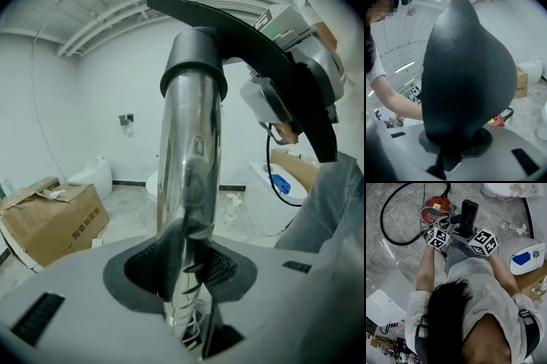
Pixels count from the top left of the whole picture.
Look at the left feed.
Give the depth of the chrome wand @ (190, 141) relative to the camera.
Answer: Around 6.9cm
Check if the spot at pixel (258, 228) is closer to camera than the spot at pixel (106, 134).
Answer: Yes
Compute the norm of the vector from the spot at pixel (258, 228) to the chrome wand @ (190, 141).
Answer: Around 116.9cm
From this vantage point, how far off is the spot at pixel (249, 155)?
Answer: Around 129.6cm
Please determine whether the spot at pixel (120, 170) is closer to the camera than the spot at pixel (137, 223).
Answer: No
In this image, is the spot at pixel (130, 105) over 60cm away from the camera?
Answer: Yes
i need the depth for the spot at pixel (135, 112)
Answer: Around 118.4cm
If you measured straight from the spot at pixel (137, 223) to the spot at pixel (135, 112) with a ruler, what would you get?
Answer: Around 135.6cm
